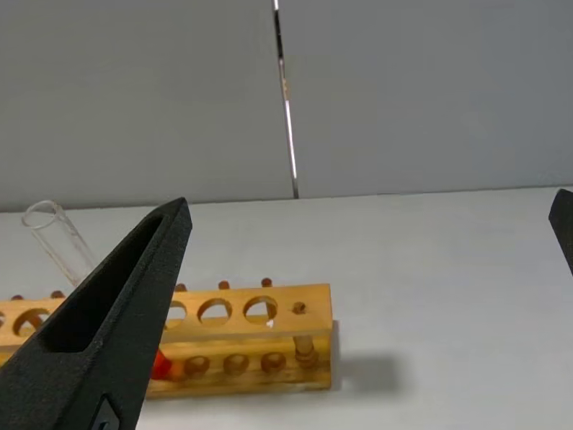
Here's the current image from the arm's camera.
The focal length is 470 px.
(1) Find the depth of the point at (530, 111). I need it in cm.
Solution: Along the camera's viewing axis, the point at (530, 111) is 42.1 cm out.
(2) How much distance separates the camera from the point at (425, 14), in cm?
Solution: The distance from the camera to the point at (425, 14) comes out to 36.4 cm.
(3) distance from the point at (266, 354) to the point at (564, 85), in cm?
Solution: The vector from the point at (266, 354) to the point at (564, 85) has a length of 35.0 cm.
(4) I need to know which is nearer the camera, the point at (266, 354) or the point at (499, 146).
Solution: Between the point at (266, 354) and the point at (499, 146), the one closer to the camera is the point at (266, 354).
